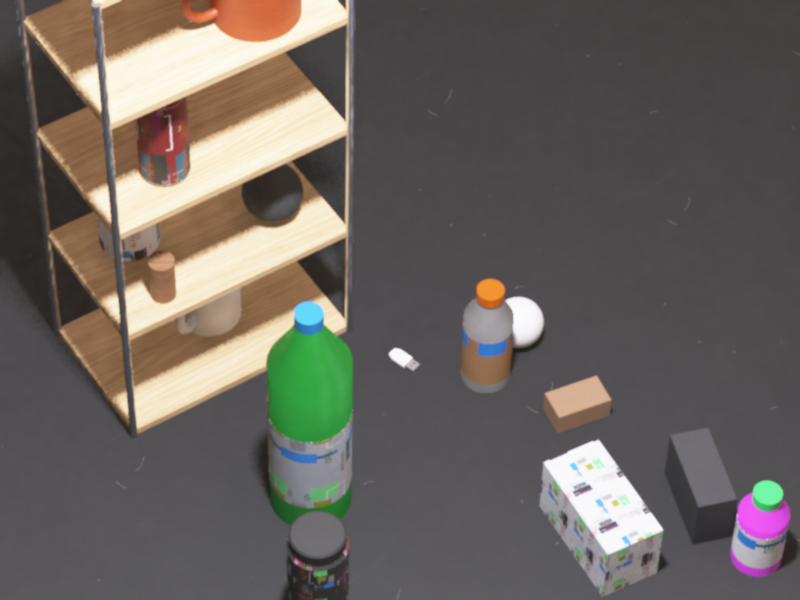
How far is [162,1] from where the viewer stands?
9.617 ft

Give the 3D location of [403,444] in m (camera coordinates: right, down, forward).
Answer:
(0.004, 0.158, 3.203)

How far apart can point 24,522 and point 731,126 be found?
99.3 centimetres

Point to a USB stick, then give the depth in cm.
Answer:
[404, 360], 326.9 cm

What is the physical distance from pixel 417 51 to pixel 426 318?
0.423 metres

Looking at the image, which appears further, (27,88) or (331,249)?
(331,249)

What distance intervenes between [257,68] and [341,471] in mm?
435

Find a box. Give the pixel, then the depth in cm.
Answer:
(700, 486), 308.7 cm

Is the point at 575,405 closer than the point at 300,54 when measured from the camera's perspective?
Yes

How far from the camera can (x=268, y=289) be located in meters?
3.329

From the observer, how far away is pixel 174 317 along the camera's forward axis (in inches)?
121.99

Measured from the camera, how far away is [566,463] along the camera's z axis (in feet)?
10.140

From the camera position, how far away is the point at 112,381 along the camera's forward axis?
127.58 inches

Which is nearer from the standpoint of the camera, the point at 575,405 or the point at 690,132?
the point at 575,405

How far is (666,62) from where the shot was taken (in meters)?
3.582

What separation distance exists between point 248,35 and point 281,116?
0.182 m

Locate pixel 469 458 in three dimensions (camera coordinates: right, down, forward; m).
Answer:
(0.076, 0.173, 3.192)

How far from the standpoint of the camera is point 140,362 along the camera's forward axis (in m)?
3.258

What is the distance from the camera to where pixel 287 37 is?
2.902m
